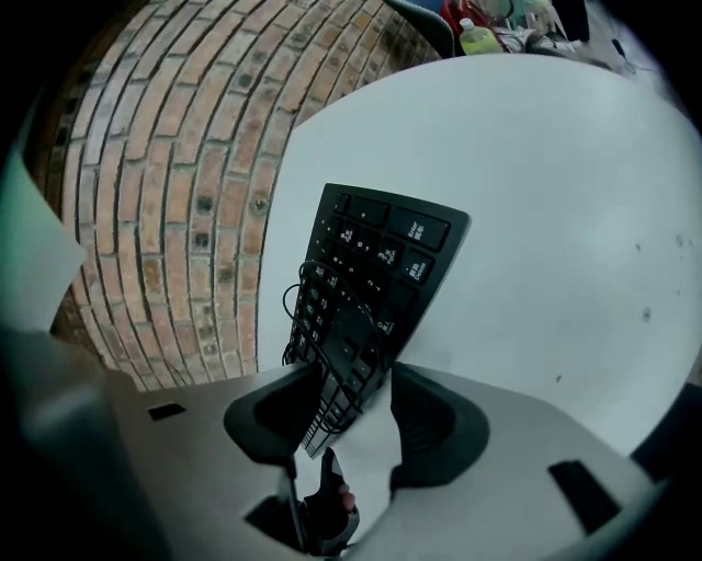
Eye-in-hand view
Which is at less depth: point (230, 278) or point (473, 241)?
Point (473, 241)
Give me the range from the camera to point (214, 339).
45.3cm
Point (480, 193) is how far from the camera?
10.1cm
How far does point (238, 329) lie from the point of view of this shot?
49.7cm
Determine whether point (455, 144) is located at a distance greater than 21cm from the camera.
Nope
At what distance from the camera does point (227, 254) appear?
40.0cm
